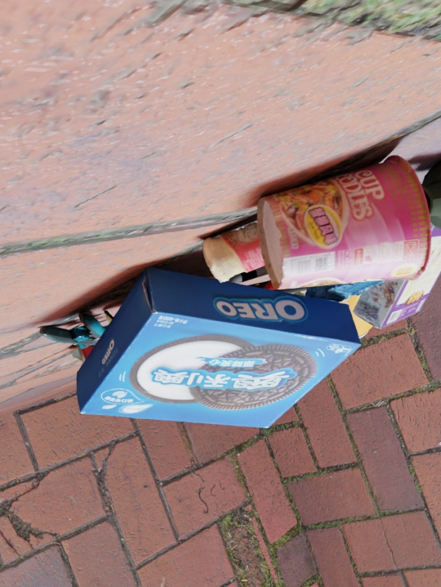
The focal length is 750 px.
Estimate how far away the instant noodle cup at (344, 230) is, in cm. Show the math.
Opposite edges: (257, 223), (430, 223)
Actual size across the view ≈ 13.0 cm
Size in pixels = 430 − 257 = 173 px
Depth = focal length × actual size / size in pixels = 750 × 13.0 / 173 = 56.4 cm
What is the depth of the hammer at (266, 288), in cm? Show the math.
Opposite edges: (75, 344), (302, 290)
Actual size across the view ≈ 30.1 cm
Size in pixels = √((302 − 75)² + (344 − 290)²) = 233 px
Depth = focal length × actual size / size in pixels = 750 × 30.1 / 233 = 96.9 cm
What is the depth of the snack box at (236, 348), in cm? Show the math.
Opposite edges: (104, 331), (357, 350)
Actual size across the view ≈ 26.4 cm
Size in pixels = √((357 − 104)² + (350 − 331)²) = 254 px
Depth = focal length × actual size / size in pixels = 750 × 26.4 / 254 = 78.0 cm
